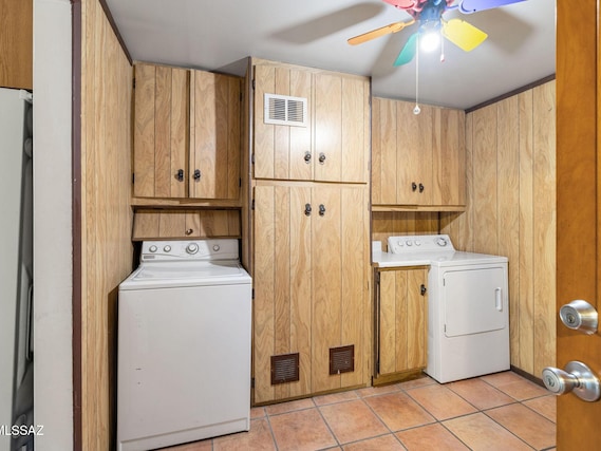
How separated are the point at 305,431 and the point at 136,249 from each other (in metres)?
1.74

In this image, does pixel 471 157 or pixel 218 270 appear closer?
pixel 218 270

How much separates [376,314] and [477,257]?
1083 millimetres

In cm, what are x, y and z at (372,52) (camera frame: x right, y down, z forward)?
(46, -112, 195)

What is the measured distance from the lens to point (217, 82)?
84.1 inches

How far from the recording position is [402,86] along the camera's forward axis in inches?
97.3

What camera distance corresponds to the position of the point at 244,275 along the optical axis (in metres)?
1.83

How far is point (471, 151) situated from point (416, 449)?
2.49 meters

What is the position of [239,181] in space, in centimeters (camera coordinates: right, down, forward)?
(-46, -33, 223)

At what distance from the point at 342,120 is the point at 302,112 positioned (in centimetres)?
32

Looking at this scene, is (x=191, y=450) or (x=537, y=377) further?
(x=537, y=377)

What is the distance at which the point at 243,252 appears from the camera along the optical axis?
2244mm

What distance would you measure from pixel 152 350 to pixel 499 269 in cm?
266

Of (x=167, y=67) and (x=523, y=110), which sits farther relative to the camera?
(x=523, y=110)

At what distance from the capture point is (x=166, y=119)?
2.04 metres

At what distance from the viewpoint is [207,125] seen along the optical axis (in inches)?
83.6

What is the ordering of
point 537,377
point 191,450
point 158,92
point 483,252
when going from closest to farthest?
1. point 191,450
2. point 158,92
3. point 537,377
4. point 483,252

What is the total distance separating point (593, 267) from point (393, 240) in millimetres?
2271

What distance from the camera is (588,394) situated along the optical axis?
23.1 inches

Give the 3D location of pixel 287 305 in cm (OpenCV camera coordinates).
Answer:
(-9, 55, 206)

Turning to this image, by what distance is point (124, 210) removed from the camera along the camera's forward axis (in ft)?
6.15

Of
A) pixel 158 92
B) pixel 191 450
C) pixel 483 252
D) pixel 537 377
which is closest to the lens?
pixel 191 450

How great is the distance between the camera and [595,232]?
60 centimetres
